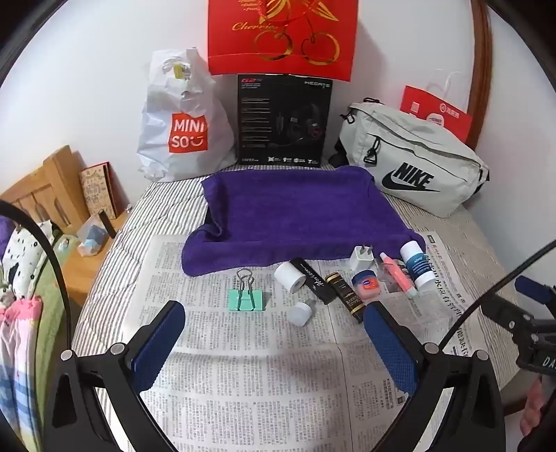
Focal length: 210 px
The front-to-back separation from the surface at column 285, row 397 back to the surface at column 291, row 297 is 93 mm.
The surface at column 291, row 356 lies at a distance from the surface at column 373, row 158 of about 426 mm.
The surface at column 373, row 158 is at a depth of 416 mm.
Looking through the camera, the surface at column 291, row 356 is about 210 mm away.
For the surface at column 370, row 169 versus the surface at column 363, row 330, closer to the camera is the surface at column 363, row 330.
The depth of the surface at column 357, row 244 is 296 mm.
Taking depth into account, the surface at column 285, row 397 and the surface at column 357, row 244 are 224 mm apart.
